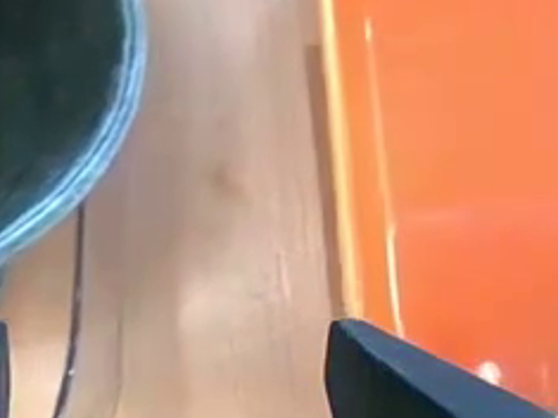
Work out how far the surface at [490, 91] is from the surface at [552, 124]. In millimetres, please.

~23 millimetres

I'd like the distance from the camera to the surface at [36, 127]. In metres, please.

Its depth is about 0.211 metres.

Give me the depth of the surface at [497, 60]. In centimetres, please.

Maybe 28.7 centimetres.

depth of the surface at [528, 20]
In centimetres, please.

Its depth is about 28.8 centimetres.

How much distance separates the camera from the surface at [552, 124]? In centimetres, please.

I'd estimate 28.3 centimetres.

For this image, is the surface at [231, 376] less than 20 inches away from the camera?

yep

